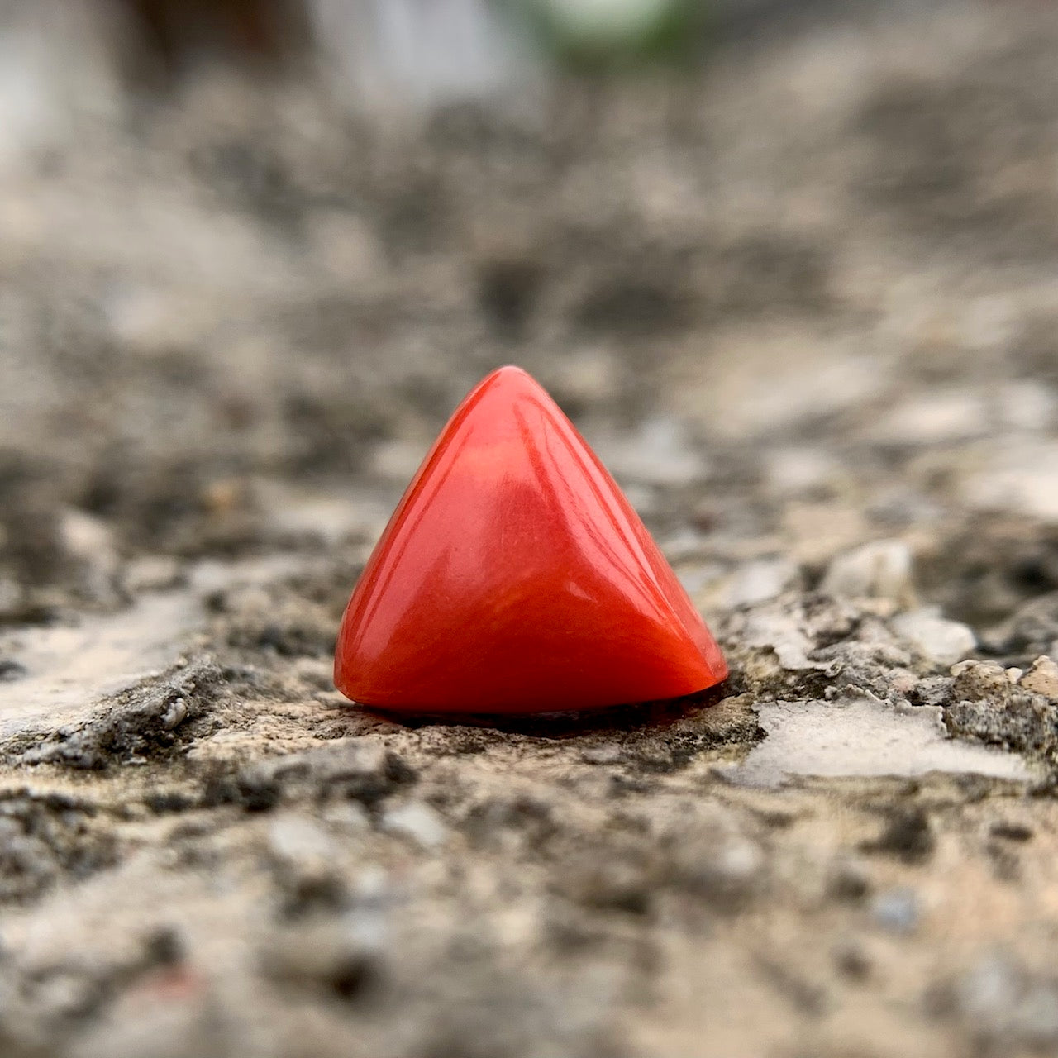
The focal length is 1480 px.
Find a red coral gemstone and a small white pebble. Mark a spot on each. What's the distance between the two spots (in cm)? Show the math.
Red coral gemstone: at (518, 577), depth ≈ 4.5 cm
Small white pebble: at (416, 824), depth ≈ 4.0 cm
Difference in the image plane ≈ 0.7 cm
Depth difference = 4.5 - 4.0 = 0.5 cm
Distance = √(difference in the image plane² + depth difference²) = √(0.7² + 0.5²) = 0.9 cm
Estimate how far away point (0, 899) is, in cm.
3.8
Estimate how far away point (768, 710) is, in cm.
4.6
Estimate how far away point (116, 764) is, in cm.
4.4
